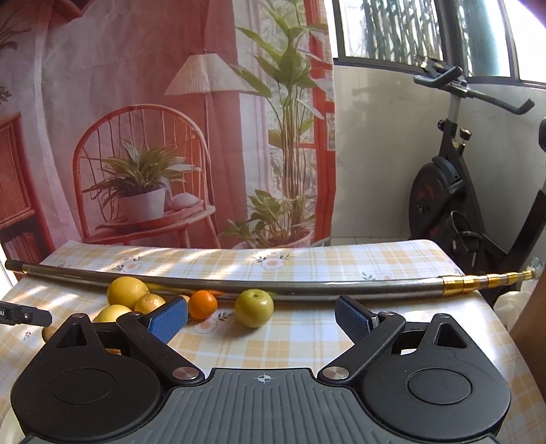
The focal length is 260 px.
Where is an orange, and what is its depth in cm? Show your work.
Position in the image: (203, 304)
Opposite edges: (191, 295), (211, 315)
Span in the image = √((211 - 191)² + (315 - 295)²) = 28 px
Actual span ≈ 3.5 cm
Distance from the camera = focal length × actual span / span in the image = 260 × 3.5 / 28 = 32.5 cm
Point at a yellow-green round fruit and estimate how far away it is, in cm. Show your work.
Position in the image: (253, 304)
Opposite edges: (234, 308), (273, 308)
Span in the image = 273 - 234 = 39 px
Actual span ≈ 4.4 cm
Distance from the camera = focal length × actual span / span in the image = 260 × 4.4 / 39 = 29.3 cm
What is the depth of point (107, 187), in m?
0.591
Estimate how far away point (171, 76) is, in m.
0.545
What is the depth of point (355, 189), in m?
1.266
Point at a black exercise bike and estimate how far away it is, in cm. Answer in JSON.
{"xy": [444, 207], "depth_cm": 82.1}
